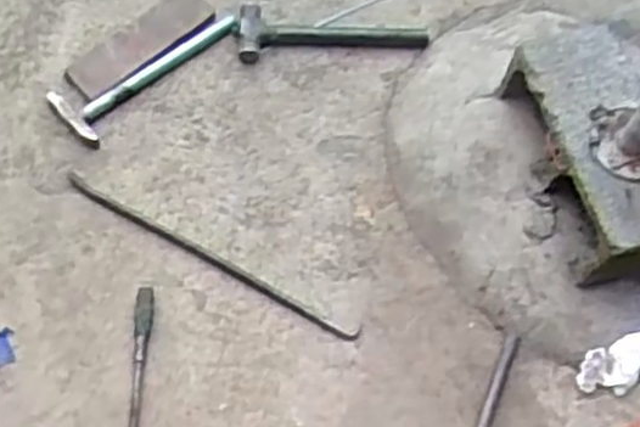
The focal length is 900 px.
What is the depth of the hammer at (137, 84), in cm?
165.6
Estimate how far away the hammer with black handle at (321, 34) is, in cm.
168.8
